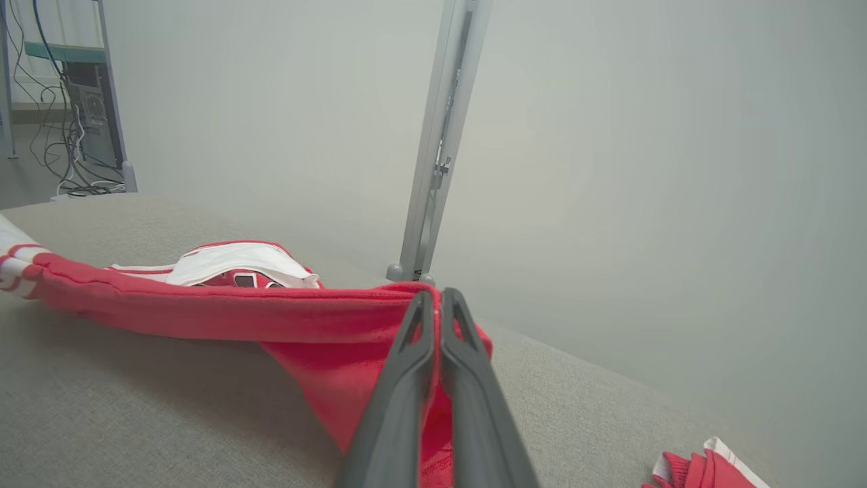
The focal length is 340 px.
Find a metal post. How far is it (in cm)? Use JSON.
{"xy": [462, 26], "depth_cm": 55.3}
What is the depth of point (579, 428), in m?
0.292
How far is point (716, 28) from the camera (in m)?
0.431
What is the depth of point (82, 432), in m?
0.200
